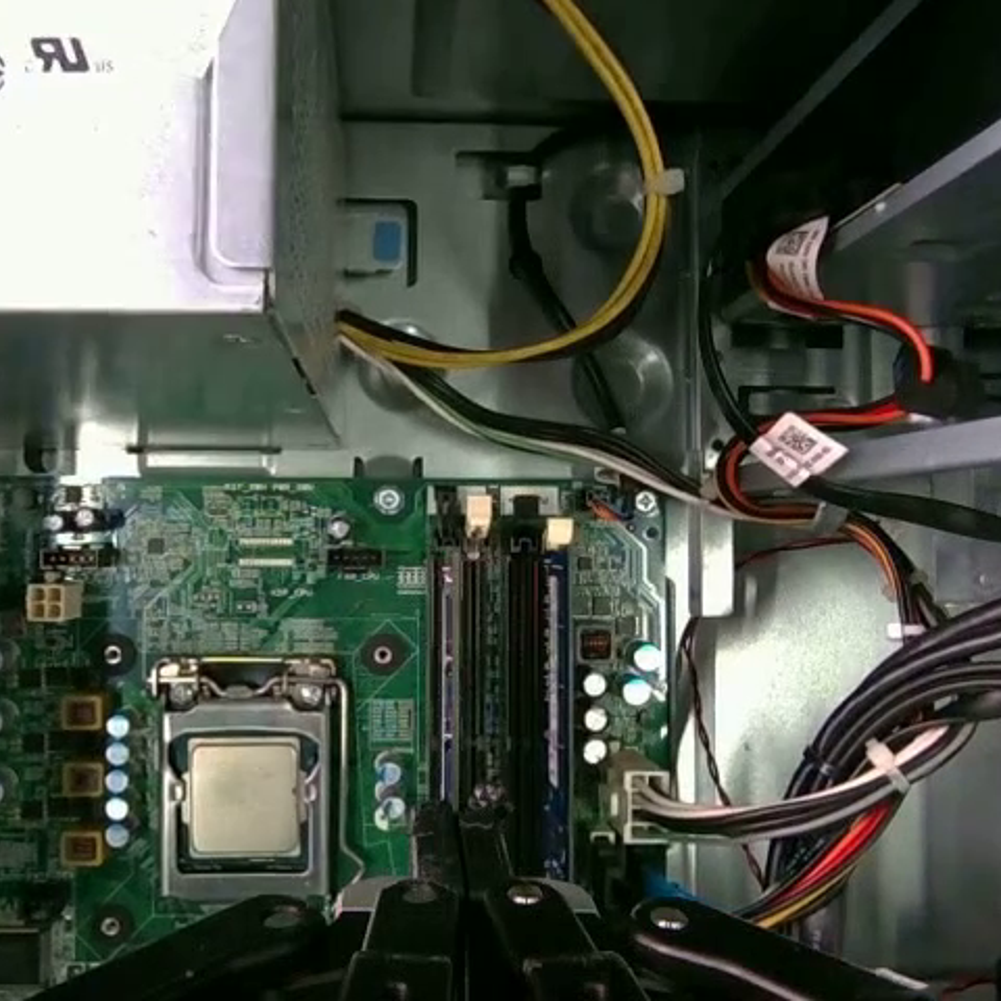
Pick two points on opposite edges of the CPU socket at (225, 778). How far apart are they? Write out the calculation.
True span ≈ 4.5 cm
Edges: (163, 778), (330, 778)
Span in the image = 330 − 163 = 167 px
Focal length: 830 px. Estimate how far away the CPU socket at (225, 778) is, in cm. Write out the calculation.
Depth = focal length × true span ÷ span in the image = 830 × 4.5 ÷ 167 = 22.4 cm
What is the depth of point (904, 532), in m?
0.215
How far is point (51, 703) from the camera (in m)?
0.230
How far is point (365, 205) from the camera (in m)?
0.248
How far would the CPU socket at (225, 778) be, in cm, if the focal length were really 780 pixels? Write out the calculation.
Depth = focal length × true span ÷ span in the image = 780 × 4.5 ÷ 167 = 21.0 cm
